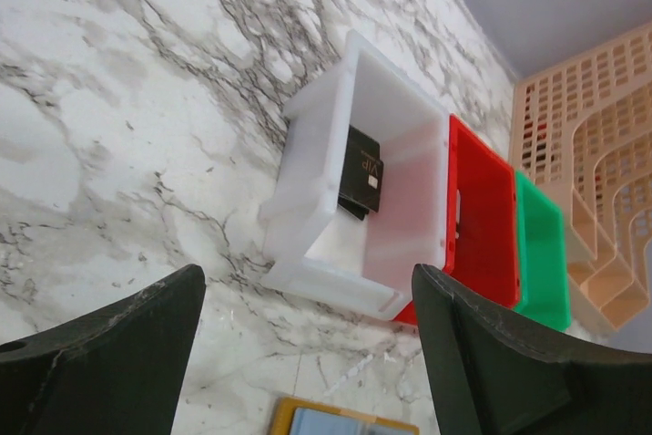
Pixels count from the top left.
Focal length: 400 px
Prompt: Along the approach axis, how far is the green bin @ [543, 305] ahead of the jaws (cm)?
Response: The green bin @ [543, 305] is 13.6 cm ahead.

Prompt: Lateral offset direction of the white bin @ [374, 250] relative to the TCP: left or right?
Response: I'd say right.

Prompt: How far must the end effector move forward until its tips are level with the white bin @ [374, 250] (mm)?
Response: The white bin @ [374, 250]: 122 mm.

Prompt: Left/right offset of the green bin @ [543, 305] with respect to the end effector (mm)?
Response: About 257 mm to the right, I think.

